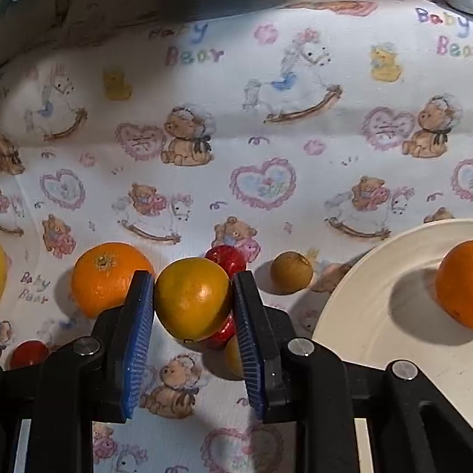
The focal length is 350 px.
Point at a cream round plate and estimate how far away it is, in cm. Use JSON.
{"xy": [404, 326], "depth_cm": 14.4}
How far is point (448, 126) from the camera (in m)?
0.14
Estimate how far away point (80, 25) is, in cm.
24.5
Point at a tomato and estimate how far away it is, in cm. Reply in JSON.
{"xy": [34, 351], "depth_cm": 16.6}
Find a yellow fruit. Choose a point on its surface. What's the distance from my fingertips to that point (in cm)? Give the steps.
Where the fingertips would meet: pixel (195, 286), depth ≈ 12.9 cm
Yellow fruit: pixel (194, 287), depth ≈ 11.2 cm
Forward = object depth - fingertip depth = 11.2 - 12.9 = -1.7 cm
Right of the fingertips ≈ -0.1 cm
Down from the fingertips ≈ -0.4 cm
Total distance = √(forward² + right² + down²) = √((-1.7)² + (-0.1)² + (-0.4)²) = 1.7 cm
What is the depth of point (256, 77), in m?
0.15
